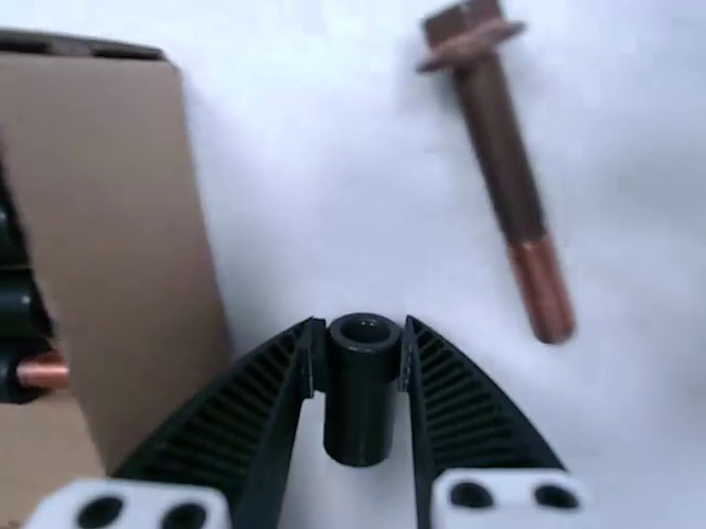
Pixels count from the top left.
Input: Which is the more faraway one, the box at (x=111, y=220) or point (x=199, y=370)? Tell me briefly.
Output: Comparing the box at (x=111, y=220) with point (x=199, y=370), the object at greater depth is point (x=199, y=370).
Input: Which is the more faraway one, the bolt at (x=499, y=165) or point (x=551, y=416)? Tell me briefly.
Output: Comparing the bolt at (x=499, y=165) with point (x=551, y=416), the object at greater depth is point (x=551, y=416).
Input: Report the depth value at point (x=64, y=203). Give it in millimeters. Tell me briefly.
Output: Point (x=64, y=203) has a depth from the camera of 81 millimeters.
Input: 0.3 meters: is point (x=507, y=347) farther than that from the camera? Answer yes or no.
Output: No
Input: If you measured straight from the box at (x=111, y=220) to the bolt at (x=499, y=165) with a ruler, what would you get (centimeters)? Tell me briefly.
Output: The distance separating the box at (x=111, y=220) and the bolt at (x=499, y=165) is roughly 7.6 centimeters.
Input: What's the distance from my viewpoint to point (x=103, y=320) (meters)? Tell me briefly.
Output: Relative to the camera, point (x=103, y=320) sits at a depth of 0.089 meters.
